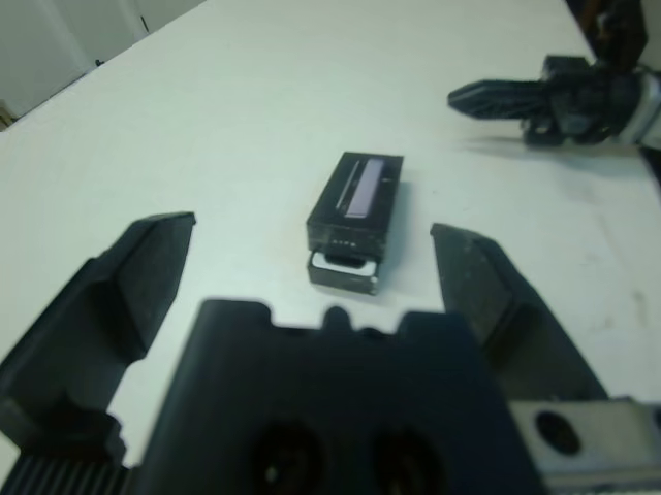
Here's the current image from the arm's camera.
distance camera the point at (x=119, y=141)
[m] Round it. About 0.39 m
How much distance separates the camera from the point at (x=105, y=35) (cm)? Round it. About 231 cm
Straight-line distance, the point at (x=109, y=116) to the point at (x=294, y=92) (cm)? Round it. About 27 cm
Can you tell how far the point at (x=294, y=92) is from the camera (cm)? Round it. About 42 cm
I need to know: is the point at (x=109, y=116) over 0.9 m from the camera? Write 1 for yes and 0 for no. 0
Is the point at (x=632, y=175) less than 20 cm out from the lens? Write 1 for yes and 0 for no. 0
